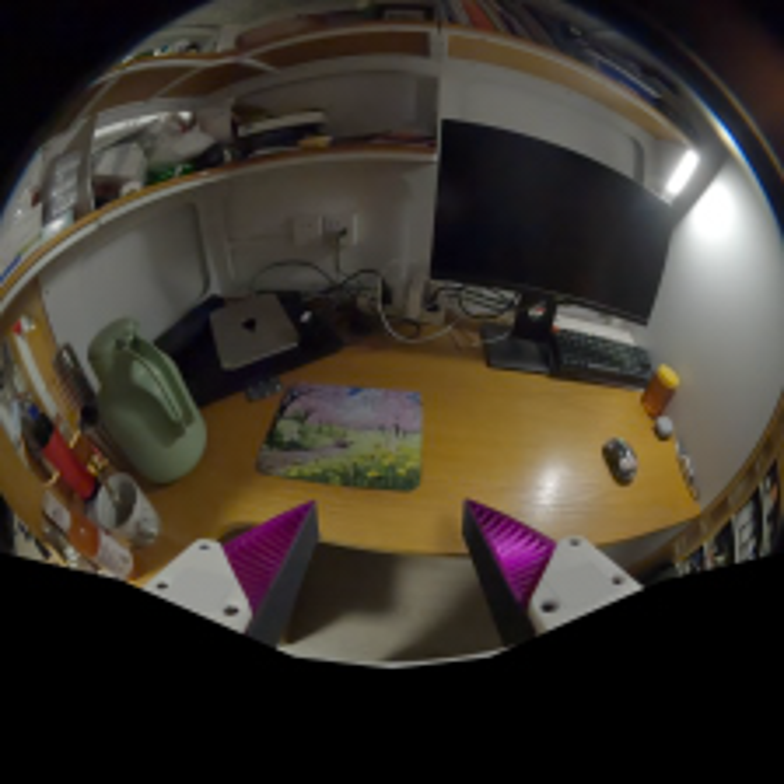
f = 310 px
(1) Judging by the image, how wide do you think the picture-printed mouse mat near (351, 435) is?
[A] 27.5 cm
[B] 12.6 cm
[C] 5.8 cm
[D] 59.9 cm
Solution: A
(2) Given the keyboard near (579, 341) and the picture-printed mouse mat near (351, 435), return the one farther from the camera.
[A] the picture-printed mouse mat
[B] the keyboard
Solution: B
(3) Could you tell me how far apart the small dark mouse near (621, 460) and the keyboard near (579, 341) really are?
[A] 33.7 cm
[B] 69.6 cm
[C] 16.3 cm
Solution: A
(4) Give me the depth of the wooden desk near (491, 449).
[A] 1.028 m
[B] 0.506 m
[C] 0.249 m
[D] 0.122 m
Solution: B
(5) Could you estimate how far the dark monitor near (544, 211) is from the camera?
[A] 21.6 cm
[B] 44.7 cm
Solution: B
